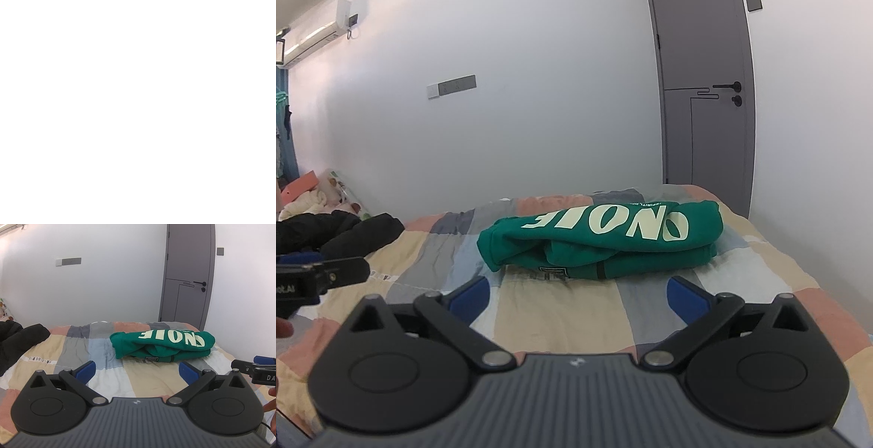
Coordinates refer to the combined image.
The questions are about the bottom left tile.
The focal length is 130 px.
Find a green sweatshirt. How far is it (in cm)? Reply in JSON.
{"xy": [162, 344], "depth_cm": 52.6}
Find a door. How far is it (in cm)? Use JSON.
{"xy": [188, 275], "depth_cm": 138.9}
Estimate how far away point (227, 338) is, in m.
1.006
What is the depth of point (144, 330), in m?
0.834
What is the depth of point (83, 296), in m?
1.592
